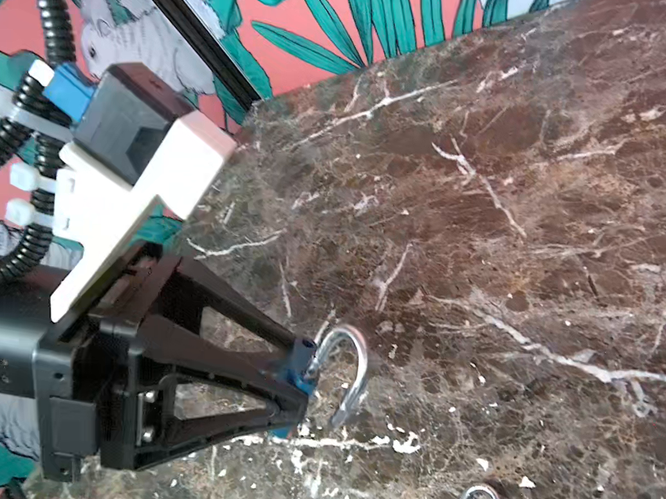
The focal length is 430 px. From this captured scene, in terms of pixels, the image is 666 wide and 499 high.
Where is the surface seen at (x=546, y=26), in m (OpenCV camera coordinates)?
(0.224, -0.215, 0.476)

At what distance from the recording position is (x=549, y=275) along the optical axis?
312mm

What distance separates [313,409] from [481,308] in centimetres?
16.3

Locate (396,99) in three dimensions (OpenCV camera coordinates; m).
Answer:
(0.081, -0.172, 0.571)

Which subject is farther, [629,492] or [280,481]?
[280,481]

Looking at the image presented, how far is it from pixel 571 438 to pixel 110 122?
0.28 meters

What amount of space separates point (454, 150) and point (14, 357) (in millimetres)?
399

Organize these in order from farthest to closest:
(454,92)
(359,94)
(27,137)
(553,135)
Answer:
(359,94)
(454,92)
(553,135)
(27,137)

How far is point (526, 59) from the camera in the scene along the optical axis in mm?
465

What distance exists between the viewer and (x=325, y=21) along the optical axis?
2.257 ft

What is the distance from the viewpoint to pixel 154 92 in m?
0.16

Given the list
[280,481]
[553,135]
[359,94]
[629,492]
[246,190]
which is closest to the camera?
[629,492]

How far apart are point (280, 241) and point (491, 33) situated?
335mm

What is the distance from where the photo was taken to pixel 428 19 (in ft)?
2.01

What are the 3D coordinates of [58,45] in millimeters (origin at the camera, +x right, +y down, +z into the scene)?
(-97, -67, 166)

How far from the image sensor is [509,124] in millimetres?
426

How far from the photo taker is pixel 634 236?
0.29m

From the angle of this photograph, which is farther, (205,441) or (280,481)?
(280,481)

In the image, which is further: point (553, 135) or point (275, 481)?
point (553, 135)

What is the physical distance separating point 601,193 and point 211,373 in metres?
0.31

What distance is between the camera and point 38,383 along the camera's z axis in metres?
0.15

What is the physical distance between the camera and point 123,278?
0.20m

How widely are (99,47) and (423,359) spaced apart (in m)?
0.69
